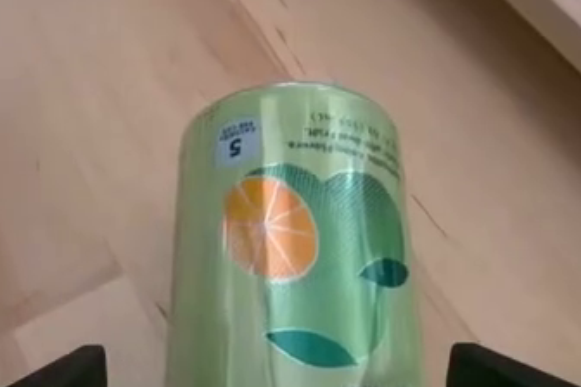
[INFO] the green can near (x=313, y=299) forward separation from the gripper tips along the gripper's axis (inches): 0.3
